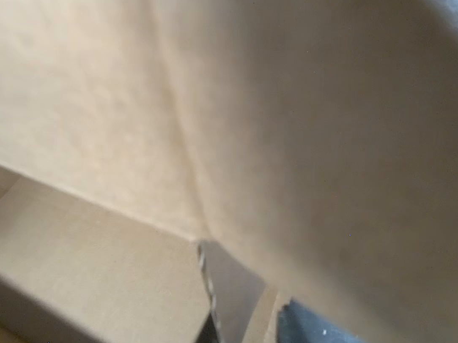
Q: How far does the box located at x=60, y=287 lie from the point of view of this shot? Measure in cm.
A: 21.8 cm.
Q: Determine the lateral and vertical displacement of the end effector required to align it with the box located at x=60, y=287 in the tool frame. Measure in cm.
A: Left by 14.5 cm, then down by 9.5 cm.
